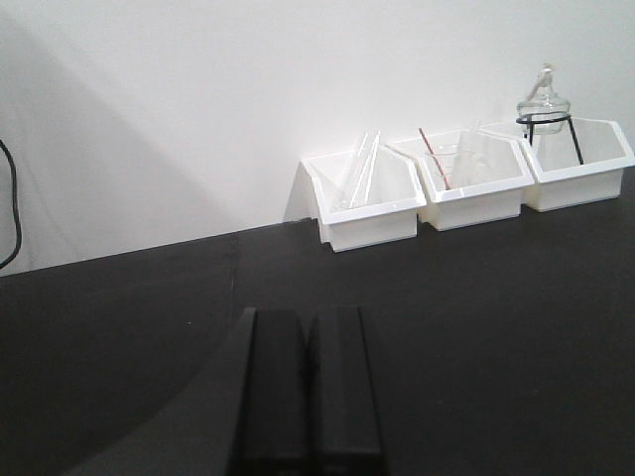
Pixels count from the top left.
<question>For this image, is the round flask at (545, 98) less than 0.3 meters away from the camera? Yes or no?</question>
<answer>No</answer>
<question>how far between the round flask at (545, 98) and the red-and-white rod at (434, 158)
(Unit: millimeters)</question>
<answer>199 millimeters</answer>
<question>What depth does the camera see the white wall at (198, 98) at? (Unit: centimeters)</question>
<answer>82.7 centimeters</answer>
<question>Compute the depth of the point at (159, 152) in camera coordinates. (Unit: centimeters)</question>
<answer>84.4 centimeters</answer>
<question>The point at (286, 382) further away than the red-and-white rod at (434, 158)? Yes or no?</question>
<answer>No</answer>
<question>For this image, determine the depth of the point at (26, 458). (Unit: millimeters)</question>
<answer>397 millimeters</answer>
